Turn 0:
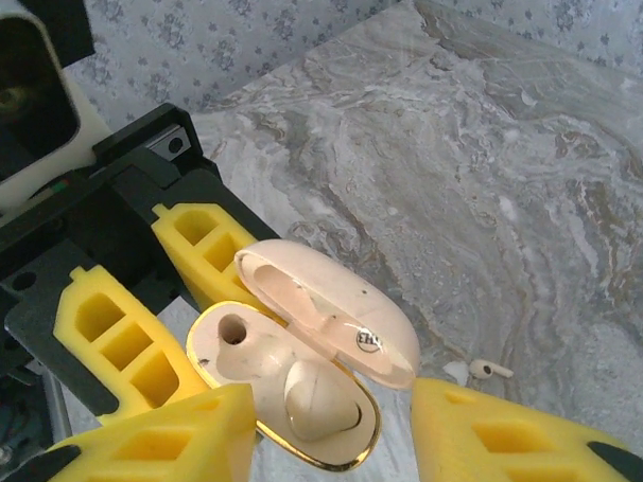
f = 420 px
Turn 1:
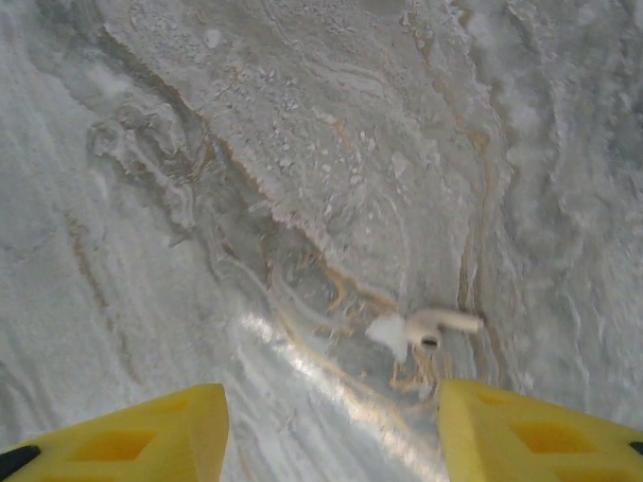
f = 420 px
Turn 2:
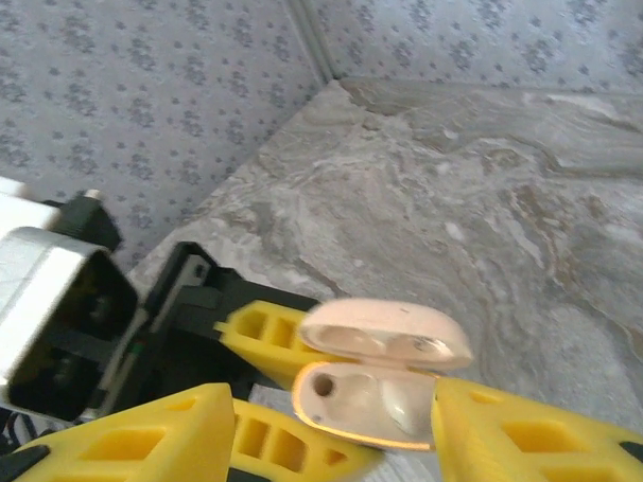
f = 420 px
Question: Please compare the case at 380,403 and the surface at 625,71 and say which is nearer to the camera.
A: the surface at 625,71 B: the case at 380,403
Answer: B

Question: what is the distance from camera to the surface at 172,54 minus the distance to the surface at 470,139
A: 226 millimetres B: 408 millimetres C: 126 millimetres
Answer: C

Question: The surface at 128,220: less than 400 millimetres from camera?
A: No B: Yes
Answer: A

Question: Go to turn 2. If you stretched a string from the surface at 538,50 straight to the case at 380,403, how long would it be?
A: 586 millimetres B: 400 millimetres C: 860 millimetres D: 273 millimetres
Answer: A

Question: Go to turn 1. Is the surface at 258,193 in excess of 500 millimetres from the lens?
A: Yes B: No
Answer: B

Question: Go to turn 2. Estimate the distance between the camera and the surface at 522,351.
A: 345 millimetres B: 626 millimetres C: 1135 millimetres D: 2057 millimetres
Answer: A

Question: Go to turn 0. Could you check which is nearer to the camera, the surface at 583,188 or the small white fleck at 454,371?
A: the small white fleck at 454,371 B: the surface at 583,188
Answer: A

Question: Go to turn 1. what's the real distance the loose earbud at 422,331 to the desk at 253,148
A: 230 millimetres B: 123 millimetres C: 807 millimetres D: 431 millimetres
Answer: B

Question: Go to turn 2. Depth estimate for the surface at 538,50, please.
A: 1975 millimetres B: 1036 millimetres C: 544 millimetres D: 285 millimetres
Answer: C

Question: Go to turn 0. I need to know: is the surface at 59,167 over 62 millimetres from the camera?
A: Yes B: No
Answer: A

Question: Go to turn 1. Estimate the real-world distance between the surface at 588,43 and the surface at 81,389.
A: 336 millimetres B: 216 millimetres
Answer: A

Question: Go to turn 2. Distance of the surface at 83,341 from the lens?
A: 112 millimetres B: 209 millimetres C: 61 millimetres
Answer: A

